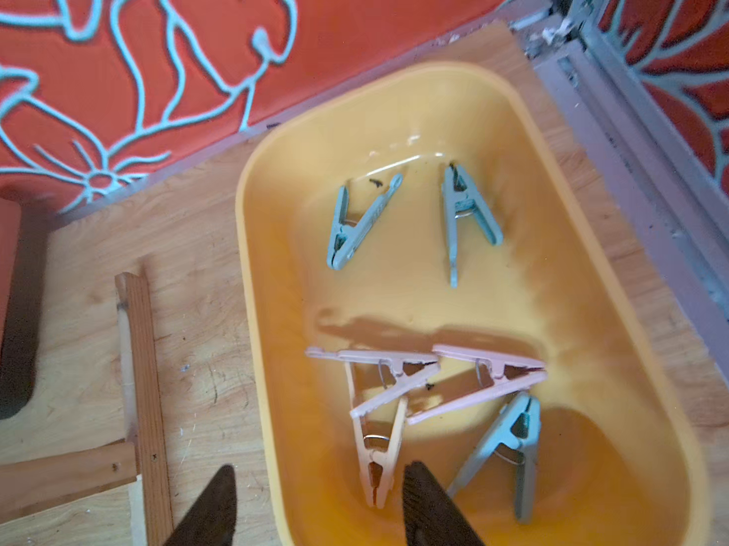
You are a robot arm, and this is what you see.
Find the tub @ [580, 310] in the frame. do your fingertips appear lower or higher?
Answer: Lower
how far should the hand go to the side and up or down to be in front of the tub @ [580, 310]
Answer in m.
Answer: 0.120 m right; 0.010 m up
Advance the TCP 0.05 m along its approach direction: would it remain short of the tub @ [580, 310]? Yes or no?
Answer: Yes
